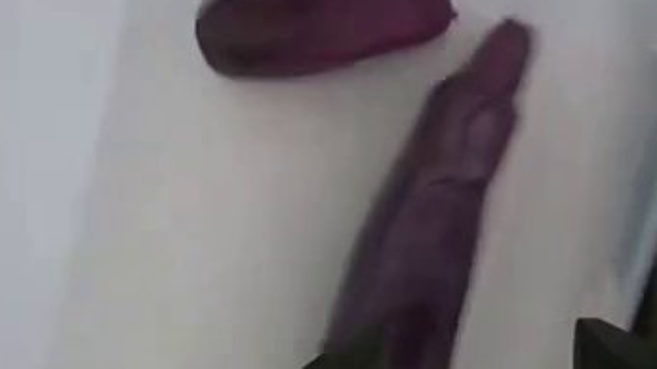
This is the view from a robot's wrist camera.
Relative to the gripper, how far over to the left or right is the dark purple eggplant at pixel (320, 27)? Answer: From here, 3.4 centimeters left.
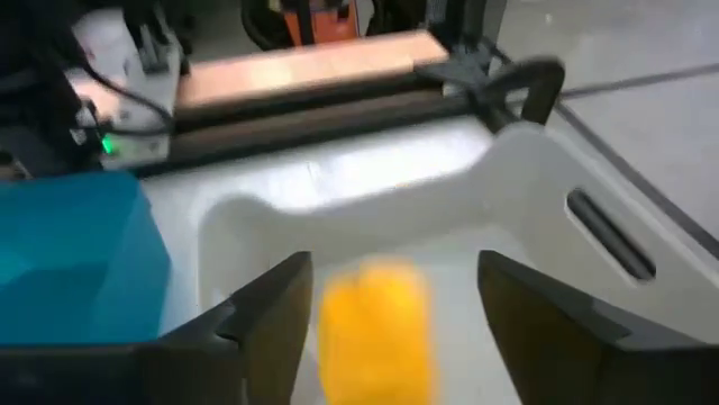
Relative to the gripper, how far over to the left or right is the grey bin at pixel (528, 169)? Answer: From here, 9.1 centimeters right.
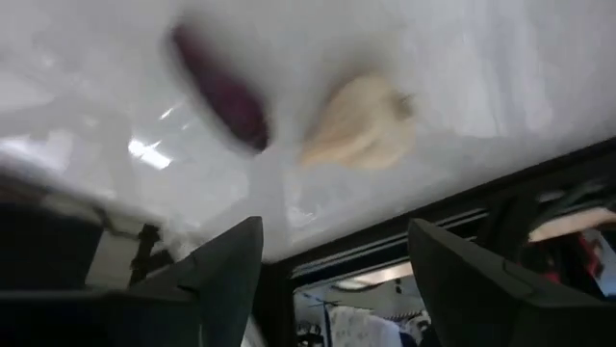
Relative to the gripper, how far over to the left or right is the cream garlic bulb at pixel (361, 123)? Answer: From here, 1.1 centimeters right.
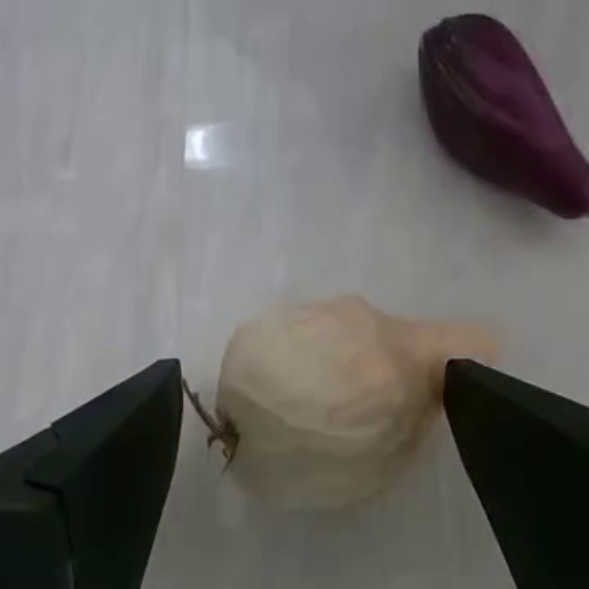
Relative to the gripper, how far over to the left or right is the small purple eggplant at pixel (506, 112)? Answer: From here, 4.5 centimeters right.
